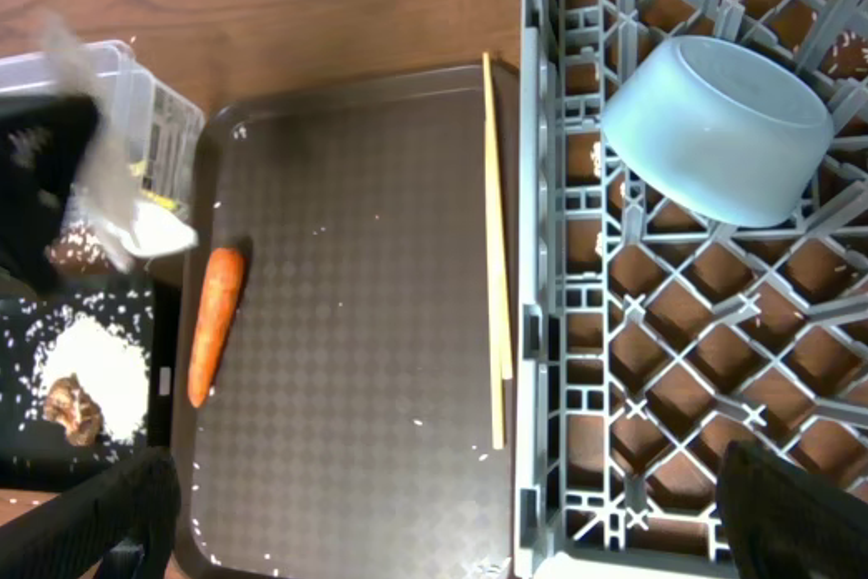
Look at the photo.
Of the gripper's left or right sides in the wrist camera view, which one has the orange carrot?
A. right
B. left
B

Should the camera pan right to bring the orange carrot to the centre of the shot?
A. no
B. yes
A

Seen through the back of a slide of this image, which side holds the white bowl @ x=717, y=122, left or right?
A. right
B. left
B

